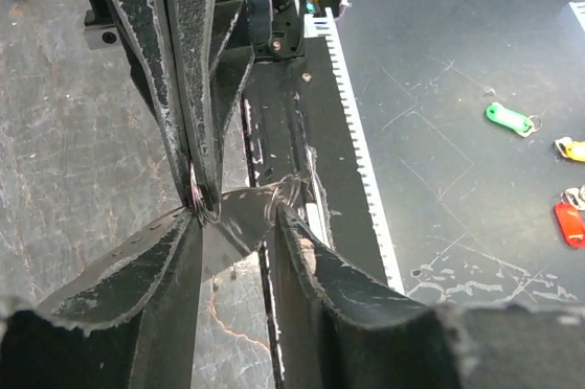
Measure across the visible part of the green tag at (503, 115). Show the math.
True span ≈ 5.5 cm
Edges: (487, 107), (532, 130)
Span in pixels = √((532 - 487)² + (130 - 107)²) = 51 px
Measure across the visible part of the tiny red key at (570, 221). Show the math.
True span ≈ 4.9 cm
Edges: (563, 202), (580, 248)
Span in pixels = √((580 - 563)² + (248 - 202)²) = 49 px
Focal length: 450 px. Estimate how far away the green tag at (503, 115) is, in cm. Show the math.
Depth = focal length × true span / span in pixels = 450 × 5.5 / 51 = 48.5 cm
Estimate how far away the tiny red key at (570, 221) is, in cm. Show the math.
Depth = focal length × true span / span in pixels = 450 × 4.9 / 49 = 45.0 cm
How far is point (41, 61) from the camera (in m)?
0.527
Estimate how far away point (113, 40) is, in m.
0.189
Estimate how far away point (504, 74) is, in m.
0.553
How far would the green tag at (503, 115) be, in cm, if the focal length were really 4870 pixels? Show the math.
Depth = focal length × true span / span in pixels = 4870 × 5.5 / 51 = 525.2 cm
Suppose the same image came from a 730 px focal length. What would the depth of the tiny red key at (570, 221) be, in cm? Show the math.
Depth = focal length × true span / span in pixels = 730 × 4.9 / 49 = 73.0 cm
